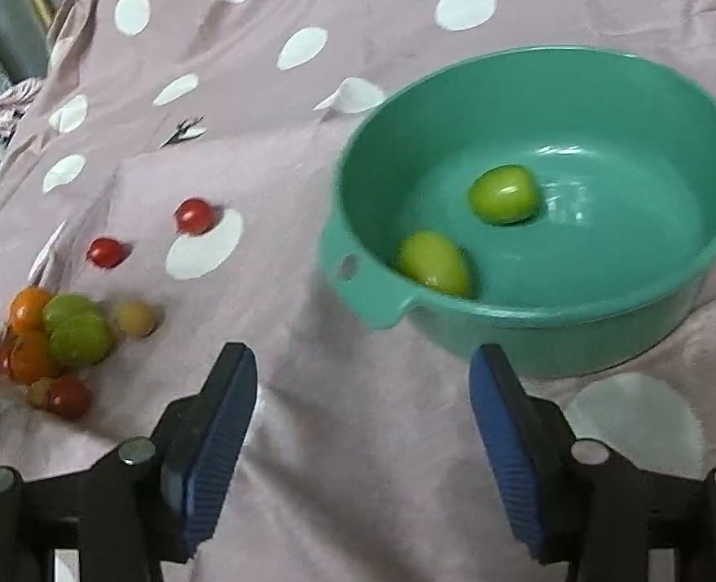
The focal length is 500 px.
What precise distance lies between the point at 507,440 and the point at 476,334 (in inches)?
3.87

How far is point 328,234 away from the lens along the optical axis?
0.221 m

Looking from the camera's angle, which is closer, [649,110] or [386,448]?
[386,448]

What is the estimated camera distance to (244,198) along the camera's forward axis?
1.279ft

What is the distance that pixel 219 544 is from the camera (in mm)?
198

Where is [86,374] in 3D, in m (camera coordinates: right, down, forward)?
(-0.193, 0.065, 0.317)

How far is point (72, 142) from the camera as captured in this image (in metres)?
0.614

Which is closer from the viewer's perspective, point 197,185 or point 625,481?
point 625,481

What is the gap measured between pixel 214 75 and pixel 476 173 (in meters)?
0.454

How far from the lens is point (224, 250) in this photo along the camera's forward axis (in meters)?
0.362

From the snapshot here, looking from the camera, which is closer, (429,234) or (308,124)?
(429,234)

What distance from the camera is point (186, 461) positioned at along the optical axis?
77mm

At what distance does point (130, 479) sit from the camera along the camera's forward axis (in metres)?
0.072

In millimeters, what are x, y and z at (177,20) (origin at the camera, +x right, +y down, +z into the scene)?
(-266, -383, 611)

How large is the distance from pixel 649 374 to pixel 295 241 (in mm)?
214

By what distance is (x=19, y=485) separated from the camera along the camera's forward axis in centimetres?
6.7

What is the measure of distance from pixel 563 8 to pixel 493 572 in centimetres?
49.5
